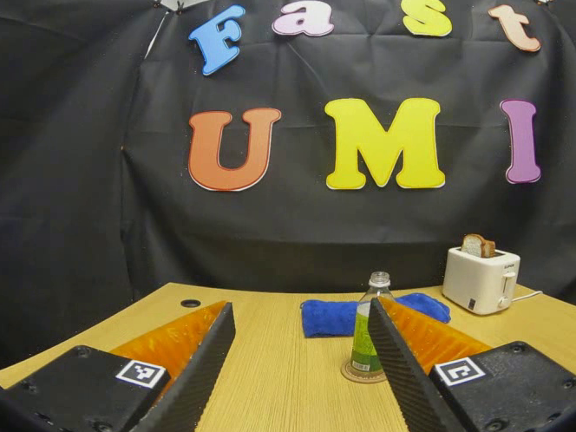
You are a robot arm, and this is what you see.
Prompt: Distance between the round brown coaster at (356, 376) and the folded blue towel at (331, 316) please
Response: 20.2 cm.

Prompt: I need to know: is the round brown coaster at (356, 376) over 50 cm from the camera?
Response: No.

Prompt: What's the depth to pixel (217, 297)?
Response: 68.4 cm.

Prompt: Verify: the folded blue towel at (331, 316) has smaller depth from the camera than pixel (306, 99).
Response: Yes.

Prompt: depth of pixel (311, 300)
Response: 61.4 cm.

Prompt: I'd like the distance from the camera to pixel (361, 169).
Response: 69.1 cm.

